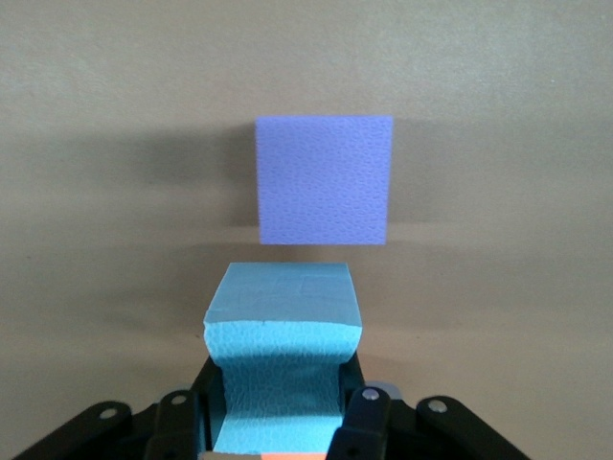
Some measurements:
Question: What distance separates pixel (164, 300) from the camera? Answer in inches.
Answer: Pixel (164, 300) lies at roughly 10.2 inches from the camera.

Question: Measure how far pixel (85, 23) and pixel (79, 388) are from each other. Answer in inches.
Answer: The distance of pixel (85, 23) from pixel (79, 388) is about 10.1 inches.

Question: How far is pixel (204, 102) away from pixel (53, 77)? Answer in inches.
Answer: Pixel (204, 102) and pixel (53, 77) are 3.5 inches apart.

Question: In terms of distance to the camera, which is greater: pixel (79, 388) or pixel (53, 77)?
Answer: When pixel (79, 388) and pixel (53, 77) are compared by camera distance, the farther is pixel (79, 388).

